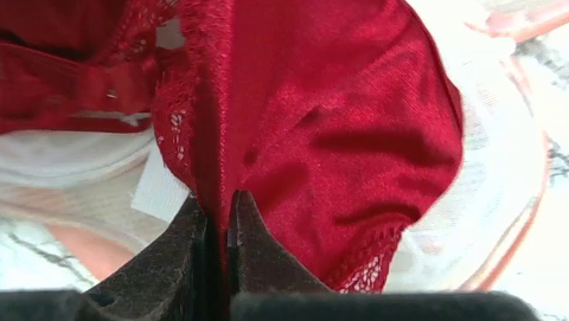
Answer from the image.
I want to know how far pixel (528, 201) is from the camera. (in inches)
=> approx. 10.6 in
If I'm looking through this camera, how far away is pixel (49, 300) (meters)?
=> approx. 0.033 m
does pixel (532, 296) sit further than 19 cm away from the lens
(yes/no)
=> yes
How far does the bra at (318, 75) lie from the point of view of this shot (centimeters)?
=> approx. 15.7 cm
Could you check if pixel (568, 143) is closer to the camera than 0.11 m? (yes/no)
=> no
